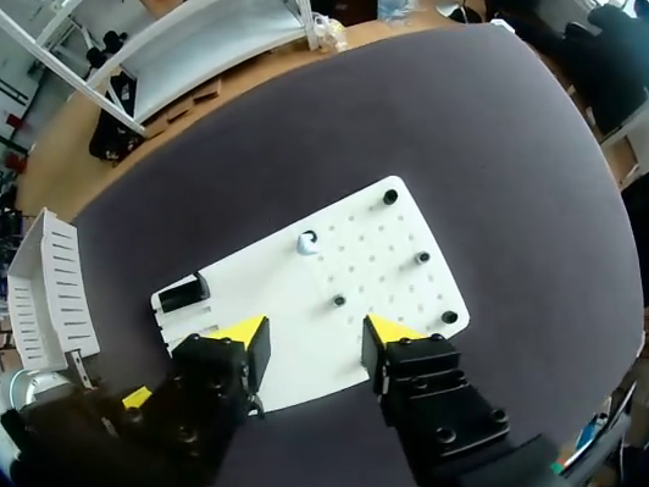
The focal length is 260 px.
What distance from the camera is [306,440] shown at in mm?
210

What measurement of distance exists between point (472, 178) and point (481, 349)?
172 mm

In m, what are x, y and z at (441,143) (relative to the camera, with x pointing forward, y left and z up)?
(0.236, -0.122, 0.103)

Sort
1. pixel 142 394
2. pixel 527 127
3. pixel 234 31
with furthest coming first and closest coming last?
pixel 234 31 → pixel 527 127 → pixel 142 394

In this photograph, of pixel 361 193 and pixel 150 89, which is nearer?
pixel 361 193

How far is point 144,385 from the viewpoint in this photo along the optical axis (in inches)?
9.30

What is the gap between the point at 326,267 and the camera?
226 mm

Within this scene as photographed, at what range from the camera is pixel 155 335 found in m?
0.244

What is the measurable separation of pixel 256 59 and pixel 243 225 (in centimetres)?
141.4

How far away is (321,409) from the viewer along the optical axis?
214mm

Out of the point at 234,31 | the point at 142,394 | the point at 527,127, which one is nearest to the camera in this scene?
the point at 142,394

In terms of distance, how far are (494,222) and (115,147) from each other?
1754 millimetres

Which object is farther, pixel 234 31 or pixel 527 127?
pixel 234 31

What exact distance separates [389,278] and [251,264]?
4.95 inches

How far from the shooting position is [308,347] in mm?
219

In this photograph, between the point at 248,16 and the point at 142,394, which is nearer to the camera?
the point at 142,394

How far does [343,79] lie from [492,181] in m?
0.204

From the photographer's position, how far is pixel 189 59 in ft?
3.451

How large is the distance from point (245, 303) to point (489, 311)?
234 mm

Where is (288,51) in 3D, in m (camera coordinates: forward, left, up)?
(1.147, 0.204, 1.070)

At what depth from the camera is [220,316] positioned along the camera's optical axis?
23.1cm

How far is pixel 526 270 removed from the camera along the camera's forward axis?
20.7 cm

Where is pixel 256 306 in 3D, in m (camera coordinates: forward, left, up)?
(0.228, 0.062, -0.059)
